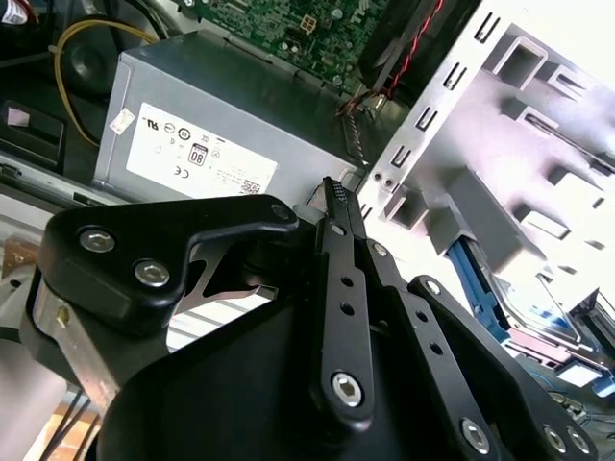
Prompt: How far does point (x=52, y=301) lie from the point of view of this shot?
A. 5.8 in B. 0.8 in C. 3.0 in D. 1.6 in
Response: C

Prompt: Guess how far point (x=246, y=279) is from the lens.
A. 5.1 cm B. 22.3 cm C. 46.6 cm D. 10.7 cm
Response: D

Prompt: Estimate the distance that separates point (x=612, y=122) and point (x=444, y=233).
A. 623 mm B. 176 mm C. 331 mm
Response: B

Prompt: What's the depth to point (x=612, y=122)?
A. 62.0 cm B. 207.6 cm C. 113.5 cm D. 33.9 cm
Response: D

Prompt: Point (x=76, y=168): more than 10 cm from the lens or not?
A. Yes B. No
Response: A

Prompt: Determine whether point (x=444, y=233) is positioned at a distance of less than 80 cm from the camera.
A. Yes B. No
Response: A

